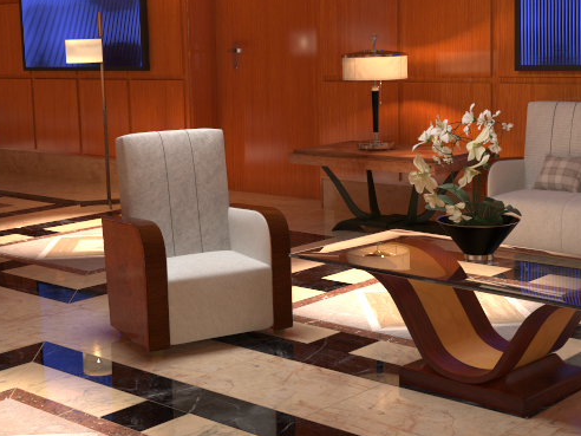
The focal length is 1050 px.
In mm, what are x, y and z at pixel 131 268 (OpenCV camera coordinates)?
(-719, 229, 4733)

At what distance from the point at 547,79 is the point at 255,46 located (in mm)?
3082

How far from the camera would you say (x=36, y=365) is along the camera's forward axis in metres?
4.64

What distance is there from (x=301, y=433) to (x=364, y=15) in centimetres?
480

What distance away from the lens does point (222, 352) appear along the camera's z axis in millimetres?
4760

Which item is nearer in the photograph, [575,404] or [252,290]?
[575,404]

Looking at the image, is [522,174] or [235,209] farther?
[522,174]

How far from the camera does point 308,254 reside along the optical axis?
445 cm

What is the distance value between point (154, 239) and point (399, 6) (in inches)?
151

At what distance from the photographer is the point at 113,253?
16.2ft

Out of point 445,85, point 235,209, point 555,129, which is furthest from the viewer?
point 445,85

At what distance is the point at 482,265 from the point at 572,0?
10.6 ft

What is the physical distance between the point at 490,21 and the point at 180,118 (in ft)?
11.0

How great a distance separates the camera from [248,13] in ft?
30.4

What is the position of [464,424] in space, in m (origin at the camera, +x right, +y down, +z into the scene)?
(0.63, 0.75, 3.83)

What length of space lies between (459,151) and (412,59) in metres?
1.01

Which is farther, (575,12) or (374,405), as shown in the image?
(575,12)

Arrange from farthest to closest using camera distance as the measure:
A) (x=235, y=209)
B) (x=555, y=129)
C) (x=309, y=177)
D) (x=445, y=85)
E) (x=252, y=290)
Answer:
(x=309, y=177), (x=445, y=85), (x=555, y=129), (x=235, y=209), (x=252, y=290)

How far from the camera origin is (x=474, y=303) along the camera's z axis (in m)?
4.52

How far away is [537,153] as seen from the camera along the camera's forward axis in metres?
6.81

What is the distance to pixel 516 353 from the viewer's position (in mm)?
3945

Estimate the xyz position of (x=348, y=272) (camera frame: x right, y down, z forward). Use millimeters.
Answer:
(349, 323, 6283)

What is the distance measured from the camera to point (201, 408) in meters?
4.06
